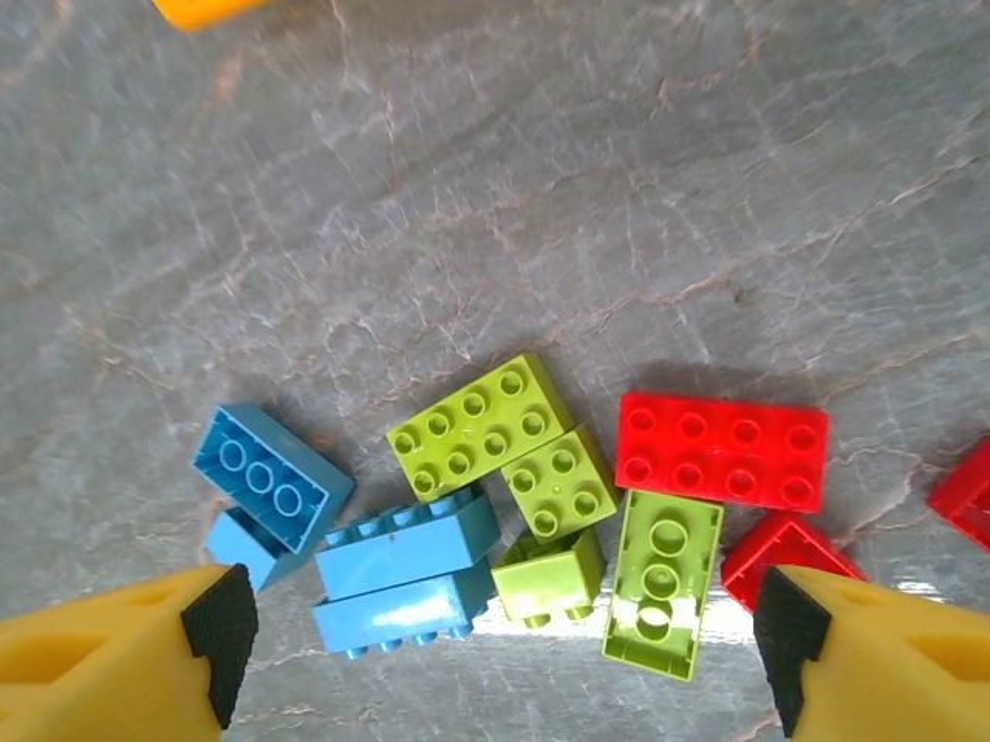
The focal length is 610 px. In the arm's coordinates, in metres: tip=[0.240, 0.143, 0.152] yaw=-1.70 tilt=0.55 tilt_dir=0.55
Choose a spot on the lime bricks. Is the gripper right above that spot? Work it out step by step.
Lime bricks: at (478, 425)
Spot straight below the gripper: (627, 458)
Error right in the picture ~ -0.053 m
Error up in the picture ~ 0.008 m
Picture right, in the arm's axes = (cos(yaw), sin(yaw)) = (cos(-1.70), sin(-1.70)) = (-0.129, -0.992)
Picture up, in the arm's axes = (-sin(yaw), cos(yaw)) = (0.992, -0.129)
Move = error right * picture right + error up * picture up = -0.053 * (-0.129, -0.992) + 0.008 * (0.992, -0.129) = (0.015, 0.052) m
Target = tip + move = (0.240, 0.143) + (0.015, 0.052) = (0.255, 0.195) m
Distance to move = sqrt(0.015**2 + 0.052**2) = 0.054 m
Lined up (within 0.02 m)? 0.054 >= 0.02, so no
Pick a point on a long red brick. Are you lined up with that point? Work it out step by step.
Long red brick: at (723, 449)
Spot straight below the gripper: (627, 458)
Error right in the picture ~ 0.030 m
Error up in the picture ~ 0.004 m
Picture right, in the arm's axes = (cos(yaw), sin(yaw)) = (cos(-1.70), sin(-1.70)) = (-0.129, -0.992)
Picture up, in the arm's axes = (-sin(yaw), cos(yaw)) = (0.992, -0.129)
Move = error right * picture right + error up * picture up = 0.030 * (-0.129, -0.992) + 0.004 * (0.992, -0.129) = (0.000, -0.030) m
Target = tip + move = (0.240, 0.143) + (0.000, -0.030) = (0.240, 0.113) m
Distance to move = sqrt(0.000**2 + (-0.030)**2) = 0.030 m
Lined up (within 0.02 m)? 0.030 >= 0.02, so no
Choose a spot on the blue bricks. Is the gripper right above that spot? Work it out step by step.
Blue bricks: at (402, 566)
Spot straight below the gripper: (627, 458)
Error right in the picture ~ -0.079 m
Error up in the picture ~ -0.043 m
Picture right, in the arm's axes = (cos(yaw), sin(yaw)) = (cos(-1.70), sin(-1.70)) = (-0.129, -0.992)
Picture up, in the arm's axes = (-sin(yaw), cos(yaw)) = (0.992, -0.129)
Move = error right * picture right + error up * picture up = -0.079 * (-0.129, -0.992) + (-0.043) * (0.992, -0.129) = (-0.032, 0.084) m
Target = tip + move = (0.240, 0.143) + (-0.032, 0.084) = (0.208, 0.227) m
Distance to move = sqrt((-0.032)**2 + 0.084**2) = 0.090 m
Lined up (within 0.02 m)? 0.090 >= 0.02, so no
